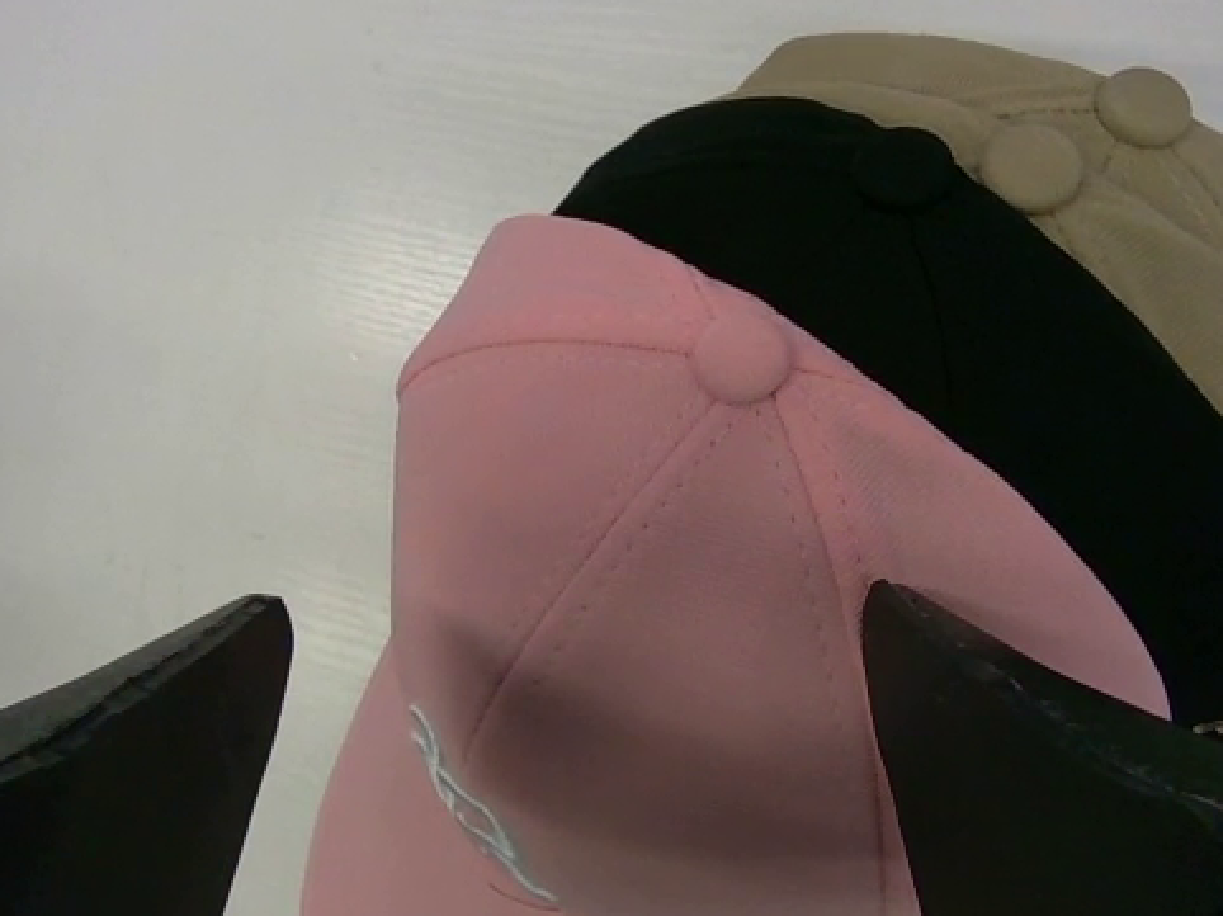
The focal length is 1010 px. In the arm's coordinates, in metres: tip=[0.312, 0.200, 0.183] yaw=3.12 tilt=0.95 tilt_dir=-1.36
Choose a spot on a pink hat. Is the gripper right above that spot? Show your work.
Pink hat: pixel (607, 853)
Going straight down, the gripper lands at: (604, 600)
Offset right in the picture: about -0.007 m
Offset up in the picture: about -0.048 m
Picture right, in the arm's axes = (cos(yaw), sin(yaw)) = (cos(3.12), sin(3.12)) = (-1.000, 0.022)
Picture up, in the arm's axes = (-sin(yaw), cos(yaw)) = (-0.022, -1.000)
Move = offset right * picture right + offset up * picture up = -0.007 * (-1.000, 0.022) + (-0.048) * (-0.022, -1.000) = (0.008, 0.048) m
New position = tip + move = (0.312, 0.200) + (0.008, 0.048) = (0.320, 0.248) m
Length of the move = sqrt(0.008^2 + 0.048^2) = 0.049 m
Lined up (within 0.02 m)? 0.049 >= 0.02, so no
